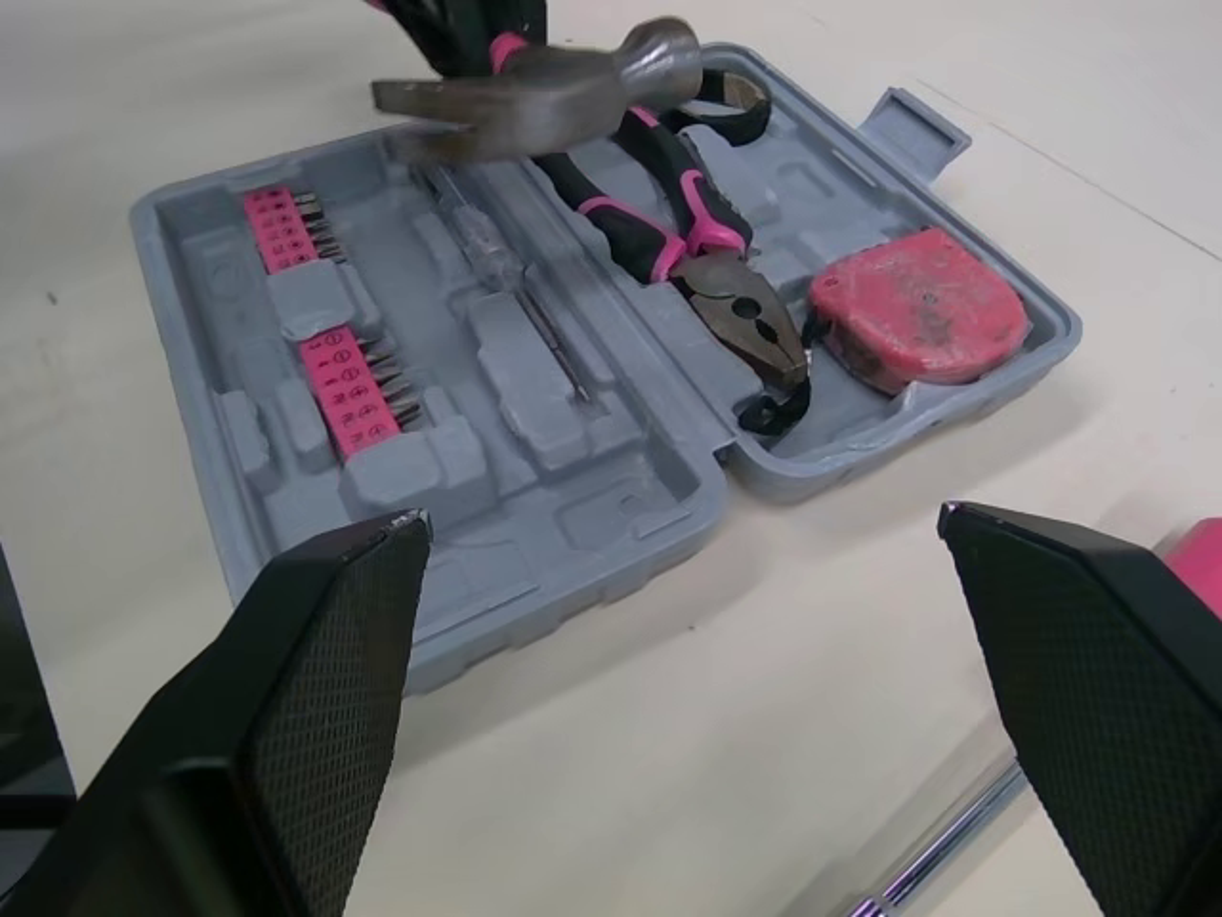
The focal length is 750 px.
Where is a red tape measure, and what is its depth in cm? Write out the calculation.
Pixel: (915, 318)
Opposite edges: (826, 347), (1008, 284)
Span in pixels = √((1008 − 826)² + (347 − 284)²) = 193 px
Physical span ≈ 6.0 cm
Depth = focal length × physical span ÷ span in pixels = 750 × 6.0 ÷ 193 = 23.3 cm
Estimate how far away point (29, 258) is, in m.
0.265
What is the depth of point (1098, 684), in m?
0.070
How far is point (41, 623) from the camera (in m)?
0.186
